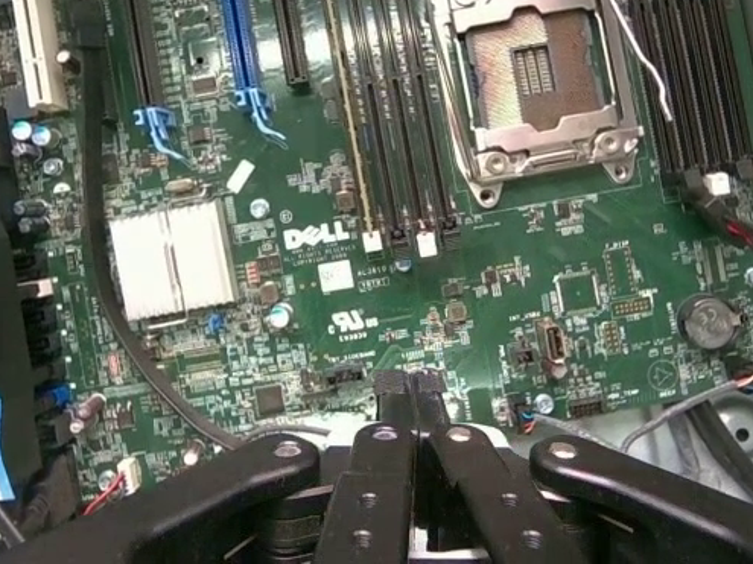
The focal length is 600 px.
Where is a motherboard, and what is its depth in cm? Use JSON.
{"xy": [422, 78], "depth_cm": 24.5}
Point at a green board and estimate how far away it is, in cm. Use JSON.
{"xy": [601, 259], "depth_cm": 24.5}
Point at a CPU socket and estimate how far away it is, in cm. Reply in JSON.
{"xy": [530, 43], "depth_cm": 24.5}
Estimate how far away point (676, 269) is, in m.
0.24
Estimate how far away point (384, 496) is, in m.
0.09
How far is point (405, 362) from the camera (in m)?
0.24
